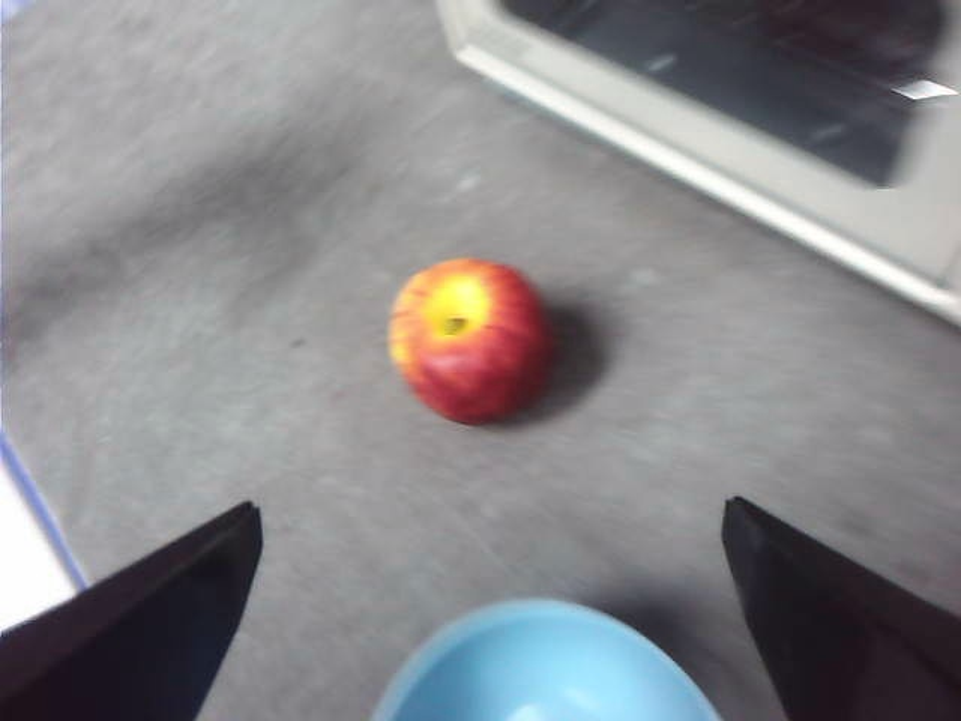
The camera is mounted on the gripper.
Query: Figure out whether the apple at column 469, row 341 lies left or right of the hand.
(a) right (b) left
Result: b
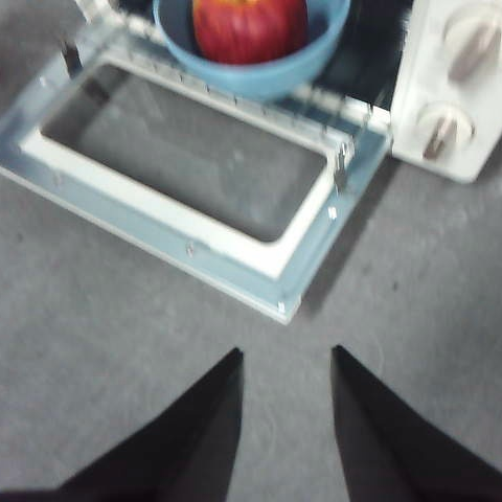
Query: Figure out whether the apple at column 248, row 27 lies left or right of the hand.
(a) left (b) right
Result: a
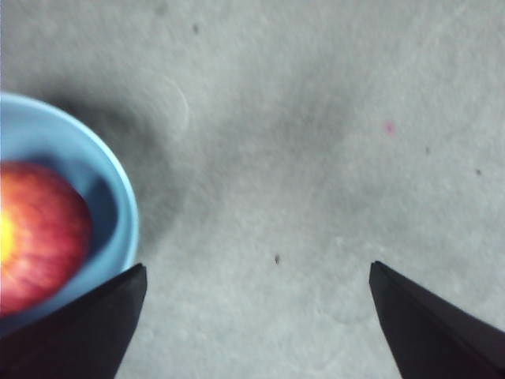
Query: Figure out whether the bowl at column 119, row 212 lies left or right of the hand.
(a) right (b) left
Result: b
